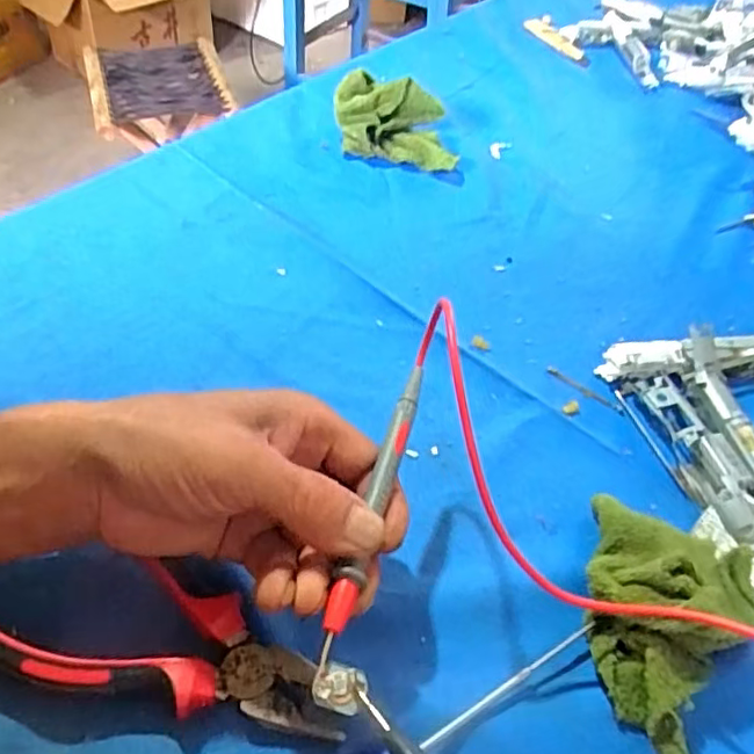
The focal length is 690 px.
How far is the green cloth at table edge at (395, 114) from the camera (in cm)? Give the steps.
Opposite edges: (341, 134), (457, 157)
Actual size ≈ 9.9 cm
Size in pixels = √((457 - 341)² + (157 - 134)²) = 118 px
Depth = focal length · actual size / size in pixels = 690 · 9.9 / 118 = 57.9 cm
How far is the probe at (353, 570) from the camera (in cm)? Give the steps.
Opposite edges: (415, 366), (317, 675)
Actual size ≈ 13.6 cm
Size in pixels = √((415 - 317)² + (675 - 366)²) = 324 px
Depth = focal length · actual size / size in pixels = 690 · 13.6 / 324 = 29.0 cm
